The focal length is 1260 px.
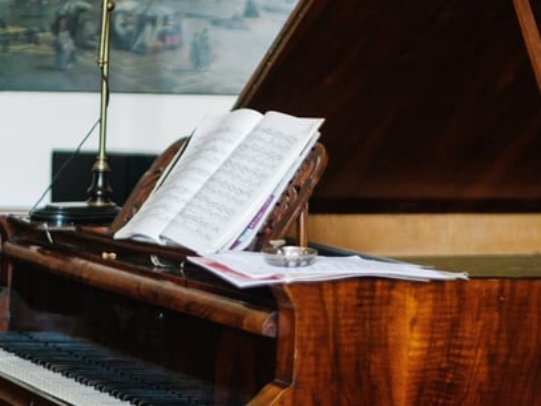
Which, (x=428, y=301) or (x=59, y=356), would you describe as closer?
(x=428, y=301)

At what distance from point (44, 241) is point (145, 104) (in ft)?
6.05

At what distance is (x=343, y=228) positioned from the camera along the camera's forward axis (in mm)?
3652

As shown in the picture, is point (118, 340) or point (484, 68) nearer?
point (118, 340)

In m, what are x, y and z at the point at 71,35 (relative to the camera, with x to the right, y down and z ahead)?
(-0.72, -0.60, 4.49)

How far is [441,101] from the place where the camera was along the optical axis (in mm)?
3237

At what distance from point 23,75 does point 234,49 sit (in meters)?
0.77

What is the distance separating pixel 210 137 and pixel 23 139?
2121 mm

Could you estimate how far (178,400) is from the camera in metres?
2.28

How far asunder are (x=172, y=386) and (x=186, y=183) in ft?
1.31

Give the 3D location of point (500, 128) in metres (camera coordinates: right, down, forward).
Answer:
(0.63, -0.20, 3.44)

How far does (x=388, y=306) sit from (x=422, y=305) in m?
0.06

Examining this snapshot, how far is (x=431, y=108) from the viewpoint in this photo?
325 cm

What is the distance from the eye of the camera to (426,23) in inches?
113

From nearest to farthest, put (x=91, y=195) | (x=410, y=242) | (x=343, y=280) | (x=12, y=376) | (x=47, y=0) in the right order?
(x=343, y=280)
(x=12, y=376)
(x=91, y=195)
(x=410, y=242)
(x=47, y=0)

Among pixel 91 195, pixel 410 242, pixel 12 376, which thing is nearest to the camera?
pixel 12 376

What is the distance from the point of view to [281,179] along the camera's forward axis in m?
2.33

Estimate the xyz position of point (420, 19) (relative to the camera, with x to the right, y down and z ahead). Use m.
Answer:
(0.34, -0.41, 2.84)

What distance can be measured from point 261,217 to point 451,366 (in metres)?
0.47

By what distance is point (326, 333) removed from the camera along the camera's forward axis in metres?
1.99

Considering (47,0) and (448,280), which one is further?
(47,0)

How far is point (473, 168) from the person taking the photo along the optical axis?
3634 millimetres

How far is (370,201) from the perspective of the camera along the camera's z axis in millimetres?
3633
